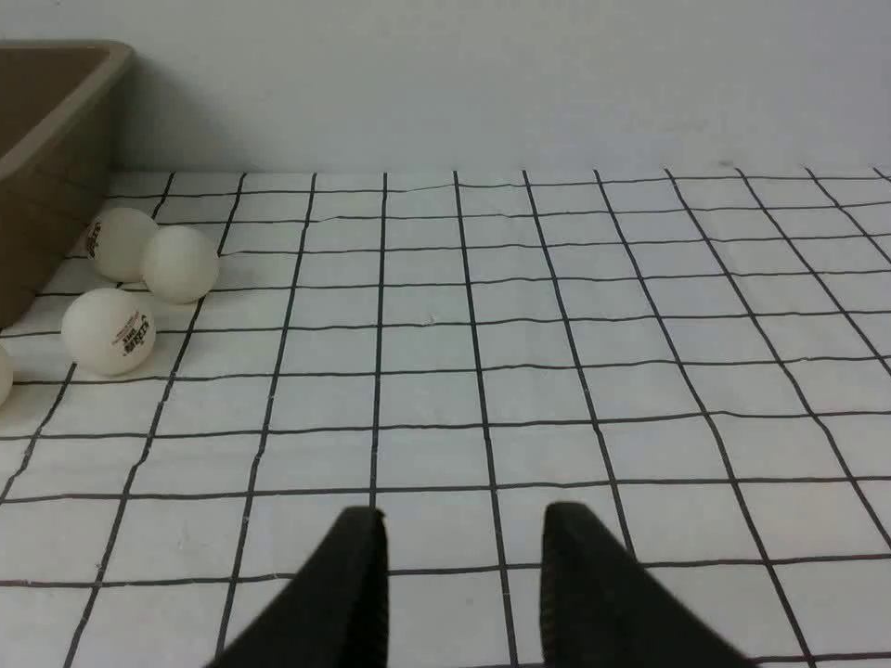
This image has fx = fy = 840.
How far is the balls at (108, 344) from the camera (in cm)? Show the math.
True size ≈ 4.0 cm
Opposite edges: (108, 288), (108, 376)
Size in pixels = 376 - 288 = 88 px
Distance from the camera = focal length × true size / size in pixels = 840 × 4.0 / 88 = 38.2 cm
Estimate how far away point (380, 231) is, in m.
0.514
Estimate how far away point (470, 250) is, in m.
0.494
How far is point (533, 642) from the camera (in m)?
0.278
